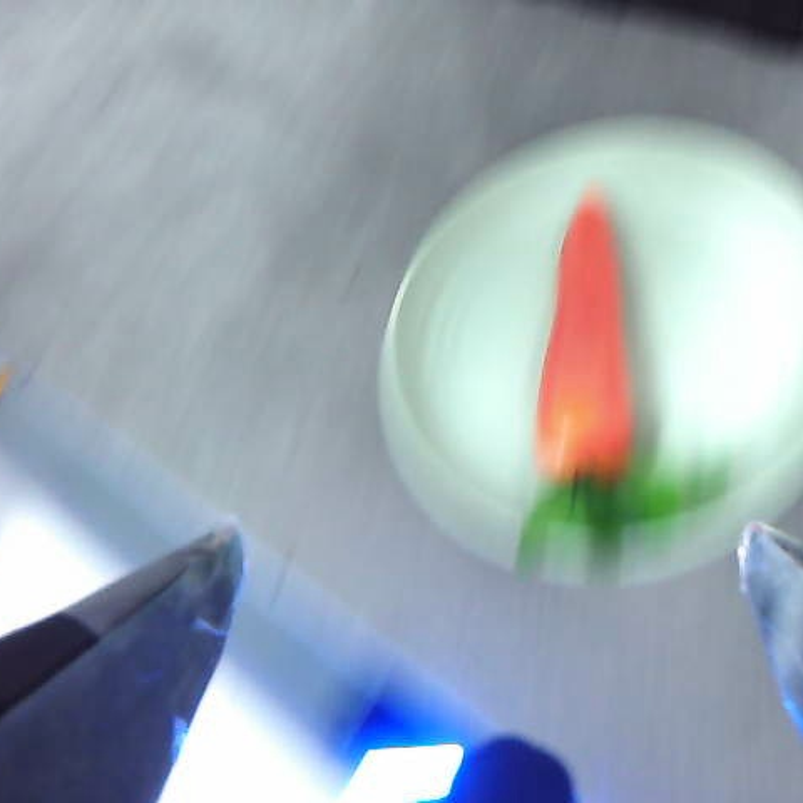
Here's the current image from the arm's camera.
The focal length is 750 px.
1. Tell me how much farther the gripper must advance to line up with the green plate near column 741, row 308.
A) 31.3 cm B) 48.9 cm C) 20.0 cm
C
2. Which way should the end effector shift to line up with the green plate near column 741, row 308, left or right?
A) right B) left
A
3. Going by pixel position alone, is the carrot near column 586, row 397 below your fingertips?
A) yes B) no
B
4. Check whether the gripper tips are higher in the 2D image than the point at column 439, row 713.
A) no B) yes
B
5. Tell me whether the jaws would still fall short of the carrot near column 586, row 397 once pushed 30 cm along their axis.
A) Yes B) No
B
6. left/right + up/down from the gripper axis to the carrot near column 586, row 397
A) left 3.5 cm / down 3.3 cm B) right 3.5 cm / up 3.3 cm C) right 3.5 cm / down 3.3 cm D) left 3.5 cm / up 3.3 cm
C
